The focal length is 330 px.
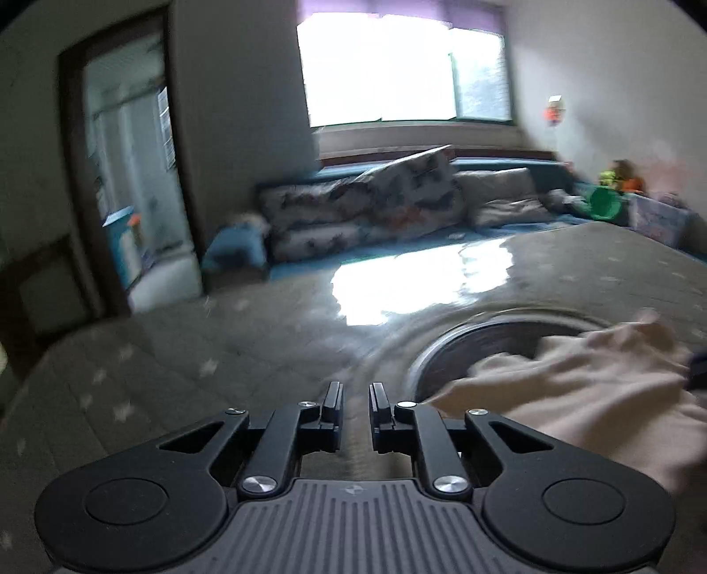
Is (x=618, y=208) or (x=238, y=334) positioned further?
(x=618, y=208)

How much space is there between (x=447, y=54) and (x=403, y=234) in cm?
201.6

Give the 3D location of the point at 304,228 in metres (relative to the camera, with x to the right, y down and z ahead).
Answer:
(-0.254, -0.406, 1.596)

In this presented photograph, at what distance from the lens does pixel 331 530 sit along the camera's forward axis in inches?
1.79

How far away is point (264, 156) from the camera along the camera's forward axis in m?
1.700

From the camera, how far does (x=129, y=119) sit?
2.817 meters

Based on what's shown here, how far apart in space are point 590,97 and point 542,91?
55.7cm

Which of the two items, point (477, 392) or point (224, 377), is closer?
point (477, 392)

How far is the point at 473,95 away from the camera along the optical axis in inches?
93.61

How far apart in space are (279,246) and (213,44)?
4.361ft

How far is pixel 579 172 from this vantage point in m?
2.006

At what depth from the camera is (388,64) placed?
2.151m

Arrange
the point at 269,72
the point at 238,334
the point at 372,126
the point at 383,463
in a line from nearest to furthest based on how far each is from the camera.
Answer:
the point at 383,463 < the point at 238,334 < the point at 269,72 < the point at 372,126

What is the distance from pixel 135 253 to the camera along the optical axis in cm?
270.3

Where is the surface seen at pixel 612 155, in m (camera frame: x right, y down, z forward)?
(1.868, -1.120, 1.629)

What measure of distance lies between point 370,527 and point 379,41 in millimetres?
3014

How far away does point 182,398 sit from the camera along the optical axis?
0.263 m
